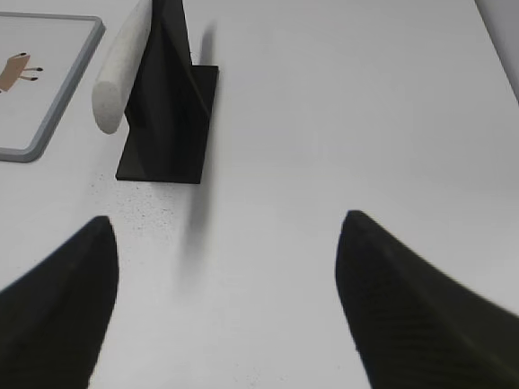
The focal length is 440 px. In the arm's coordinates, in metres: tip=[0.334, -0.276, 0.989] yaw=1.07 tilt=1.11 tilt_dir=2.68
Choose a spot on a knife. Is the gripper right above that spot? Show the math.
Knife: pixel (129, 51)
Where the gripper would land: below the image
Error right in the image ≈ -0.067 m
Error up in the image ≈ 0.178 m
Image right, in the arm's axes = (cos(yaw), sin(yaw)) = (cos(1.07), sin(1.07)) = (0.480, 0.877)
Image up, in the arm's axes = (-sin(yaw), cos(yaw)) = (-0.877, 0.480)
Move = error right * image right + error up * image up = -0.067 * (0.480, 0.877) + 0.178 * (-0.877, 0.480) = (-0.188, 0.027) m
Target = tip + move = (0.334, -0.276) + (-0.188, 0.027) = (0.146, -0.249) m
Length of the move = sqrt((-0.188)^2 + 0.027^2) = 0.190 m
Lined up (within 0.02 m)? 0.190 >= 0.02, so no
